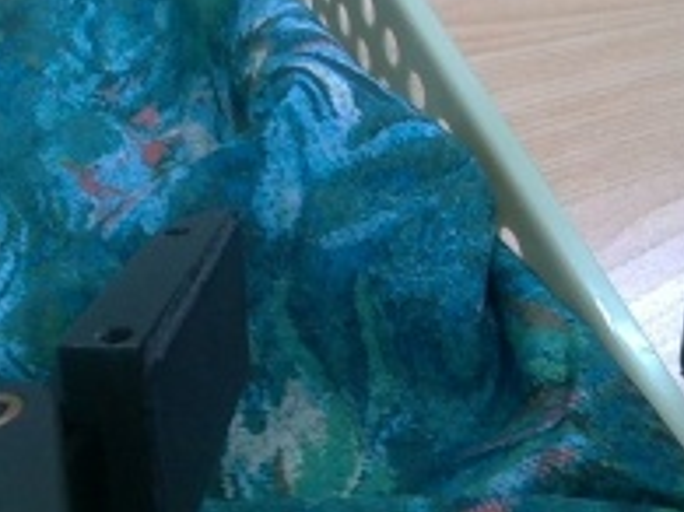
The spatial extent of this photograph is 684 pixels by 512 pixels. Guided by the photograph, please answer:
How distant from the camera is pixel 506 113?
0.839 feet

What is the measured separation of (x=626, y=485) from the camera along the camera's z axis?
97 mm

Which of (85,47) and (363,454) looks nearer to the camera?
(363,454)

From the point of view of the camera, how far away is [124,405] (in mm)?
72

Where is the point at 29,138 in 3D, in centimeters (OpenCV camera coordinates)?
(-8.1, -3.1, 20.4)

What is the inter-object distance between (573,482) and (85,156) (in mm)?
159

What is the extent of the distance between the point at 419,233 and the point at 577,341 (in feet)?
0.109

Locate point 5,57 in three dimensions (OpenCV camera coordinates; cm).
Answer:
(-9.1, -5.4, 21.0)

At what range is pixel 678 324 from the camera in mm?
212

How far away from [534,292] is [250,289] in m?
0.049

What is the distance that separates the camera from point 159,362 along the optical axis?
73 mm

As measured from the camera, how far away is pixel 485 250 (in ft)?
0.453

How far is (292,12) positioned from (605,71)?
148 mm

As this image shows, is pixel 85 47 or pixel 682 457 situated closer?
pixel 682 457

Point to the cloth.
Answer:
(8, 215)

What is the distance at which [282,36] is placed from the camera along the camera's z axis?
0.154 meters

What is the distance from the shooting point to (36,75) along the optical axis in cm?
21.0

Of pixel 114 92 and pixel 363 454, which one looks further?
pixel 114 92
